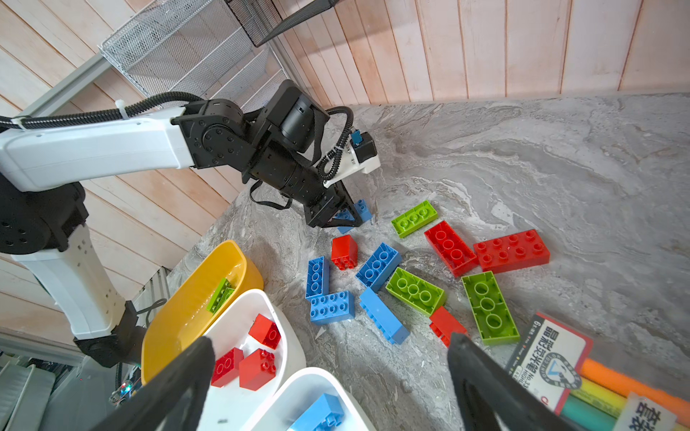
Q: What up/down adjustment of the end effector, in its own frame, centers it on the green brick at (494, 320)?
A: 11.8 cm down
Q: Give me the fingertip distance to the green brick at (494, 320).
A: 23.6 cm
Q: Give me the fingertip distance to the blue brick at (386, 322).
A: 21.4 cm
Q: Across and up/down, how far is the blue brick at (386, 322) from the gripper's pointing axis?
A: 7.1 cm right, 15.0 cm down
